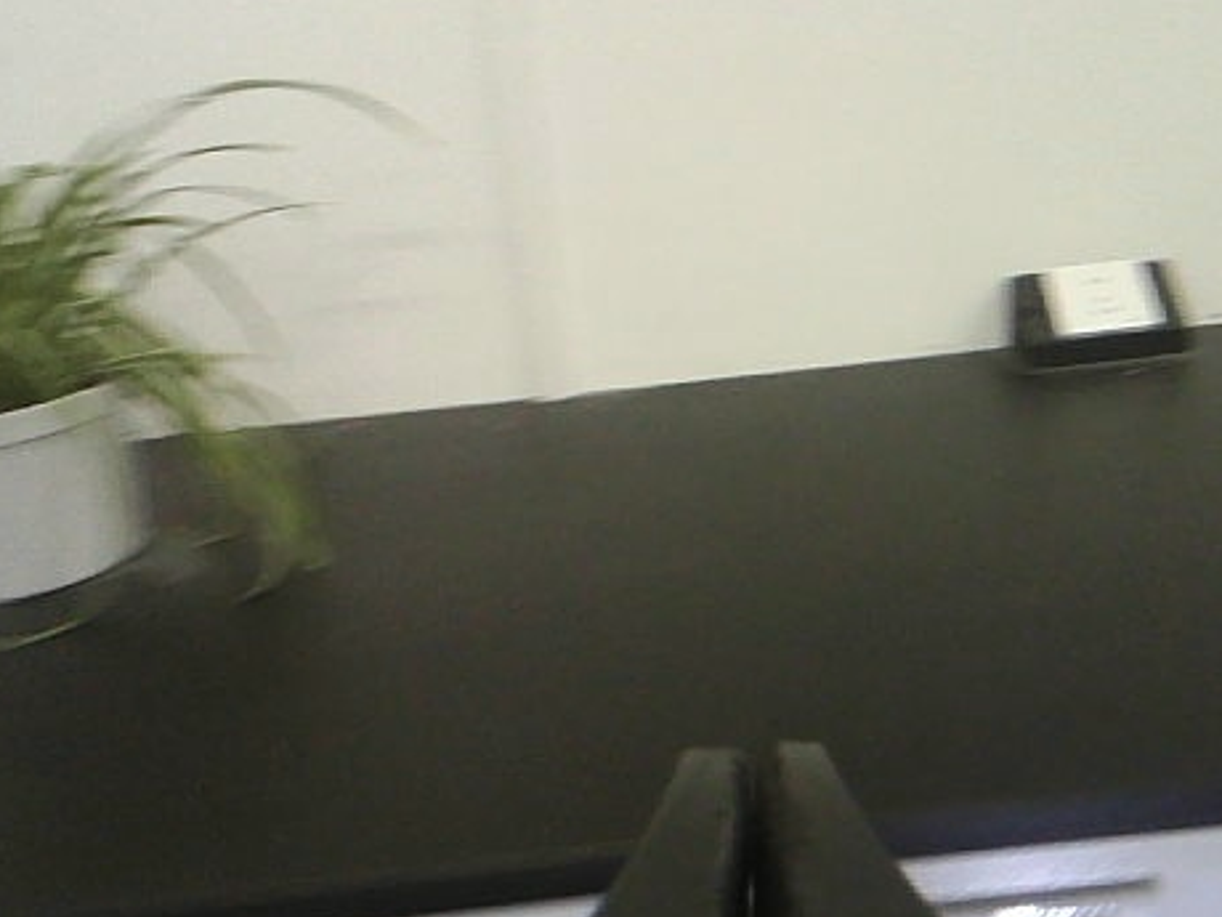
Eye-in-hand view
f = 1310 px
Hey, how wide's the small label seen at (1101, 299)? In centimeters, please. around 9.6 cm
What's the camera's distance to the small label seen at (1101, 299)? In centimeters, please. around 116.2 cm
